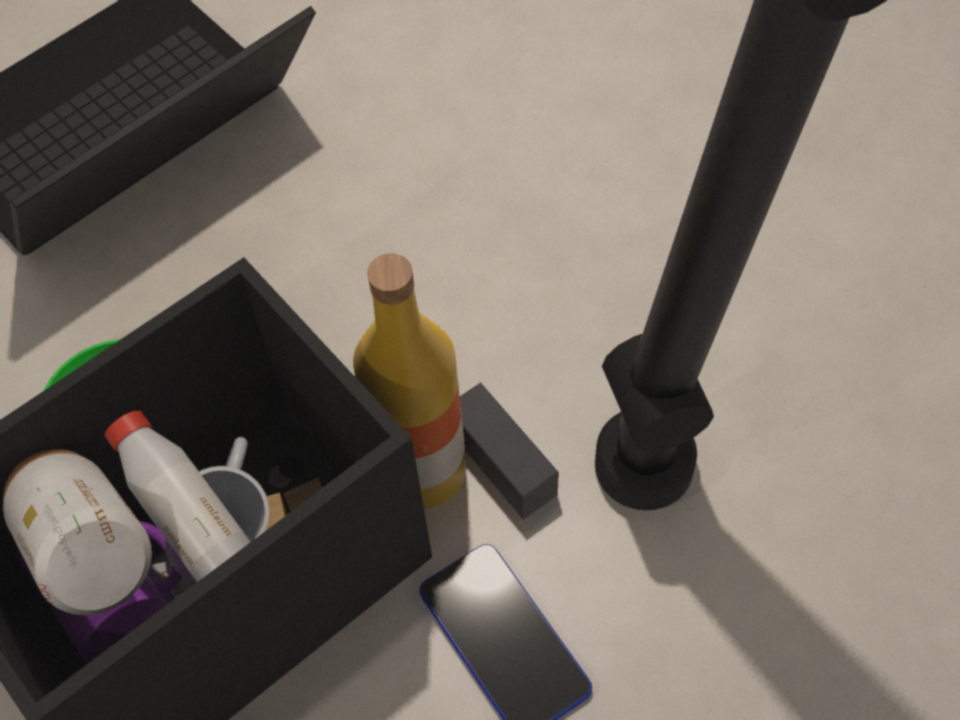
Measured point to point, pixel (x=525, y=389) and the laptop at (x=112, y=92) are 542 mm apart.
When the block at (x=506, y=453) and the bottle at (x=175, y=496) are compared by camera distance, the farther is the block.
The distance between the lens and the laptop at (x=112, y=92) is 1330 mm.
